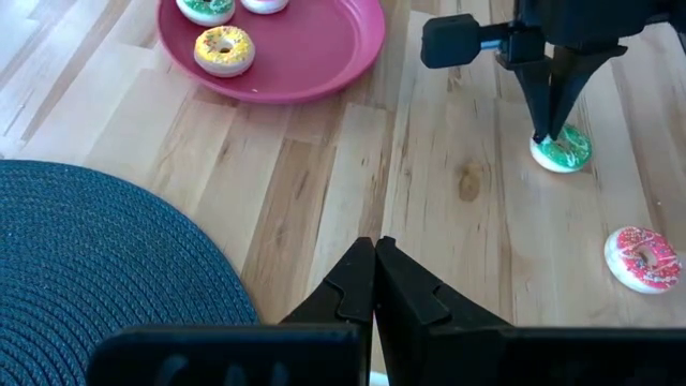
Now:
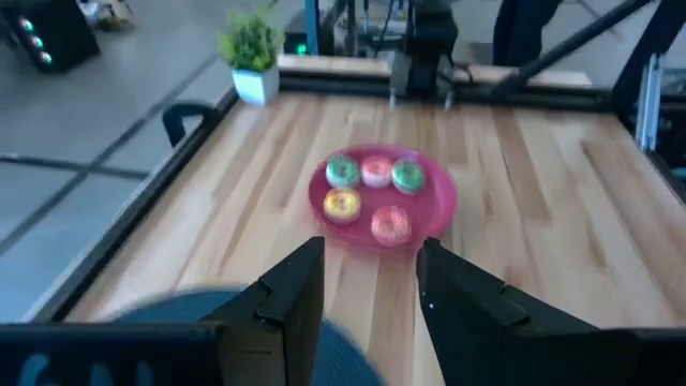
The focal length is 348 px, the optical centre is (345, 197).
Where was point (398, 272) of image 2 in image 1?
[310, 150]
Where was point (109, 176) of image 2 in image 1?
out of view
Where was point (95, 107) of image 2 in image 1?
out of view
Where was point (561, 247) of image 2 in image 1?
hidden
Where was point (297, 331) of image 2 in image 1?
on the gripper
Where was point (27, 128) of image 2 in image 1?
out of view
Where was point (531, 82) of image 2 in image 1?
out of view
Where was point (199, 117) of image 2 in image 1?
out of view
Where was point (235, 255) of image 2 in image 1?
[56, 111]
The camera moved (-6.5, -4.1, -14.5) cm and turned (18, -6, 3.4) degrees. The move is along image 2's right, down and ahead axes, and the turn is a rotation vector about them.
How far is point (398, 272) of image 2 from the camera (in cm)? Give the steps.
In image 1: (310, 150)
Lens distortion: small
Corrected for the turn = (310, 150) rotated by (-18, 6, -3.4) degrees = (347, 261)
Parallax in x = 347 − 398 = -51 px
Pixels from centre = 347 − 345 = 2 px
Depth = (focal length × move right − pixels from centre × move ahead) ÷ parallax = (348 × (-6.5) − 2 × (-14.5)) ÷ (-51) = (-2262 − (-29)) ÷ (-51) = -2233 ÷ (-51) = 43.8 cm
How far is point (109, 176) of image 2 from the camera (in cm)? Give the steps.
In image 1: out of view, so can't triangulate
Depth by eye ≈ 206.5 cm
